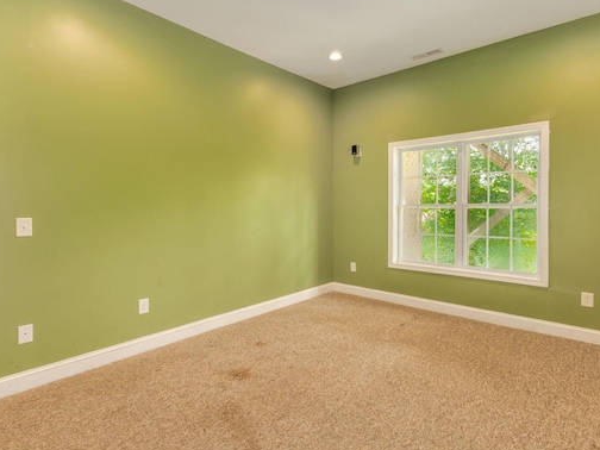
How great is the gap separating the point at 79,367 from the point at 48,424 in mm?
613

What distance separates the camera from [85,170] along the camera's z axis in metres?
2.44

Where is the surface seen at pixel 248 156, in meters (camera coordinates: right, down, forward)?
(-0.55, -0.73, 3.56)

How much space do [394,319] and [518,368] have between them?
121 cm

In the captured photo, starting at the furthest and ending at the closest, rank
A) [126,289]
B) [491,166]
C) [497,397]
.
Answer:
[491,166]
[126,289]
[497,397]

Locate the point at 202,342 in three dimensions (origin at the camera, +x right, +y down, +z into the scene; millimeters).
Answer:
(-851, 1021, 2973)

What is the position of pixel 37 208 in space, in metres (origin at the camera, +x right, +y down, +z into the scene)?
(-1.75, -0.11, 2.24)

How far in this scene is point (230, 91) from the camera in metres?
3.36

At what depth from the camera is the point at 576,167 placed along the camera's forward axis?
294 centimetres

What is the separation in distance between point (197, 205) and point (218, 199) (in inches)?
9.6

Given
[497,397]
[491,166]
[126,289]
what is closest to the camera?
[497,397]

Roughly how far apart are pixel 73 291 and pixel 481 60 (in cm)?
419

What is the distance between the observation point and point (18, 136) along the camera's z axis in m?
2.15

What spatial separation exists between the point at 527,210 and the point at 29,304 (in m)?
4.19

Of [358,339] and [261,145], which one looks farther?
[261,145]

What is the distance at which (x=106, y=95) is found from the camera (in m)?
2.53

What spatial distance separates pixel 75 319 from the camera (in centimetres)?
243

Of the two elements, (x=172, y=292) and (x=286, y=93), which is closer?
(x=172, y=292)

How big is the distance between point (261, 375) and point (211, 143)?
2.10 metres

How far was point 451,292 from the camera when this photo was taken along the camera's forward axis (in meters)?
3.70

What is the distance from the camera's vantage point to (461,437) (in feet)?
5.72

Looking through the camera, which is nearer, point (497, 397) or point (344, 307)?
point (497, 397)

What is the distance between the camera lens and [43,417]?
1.92 meters
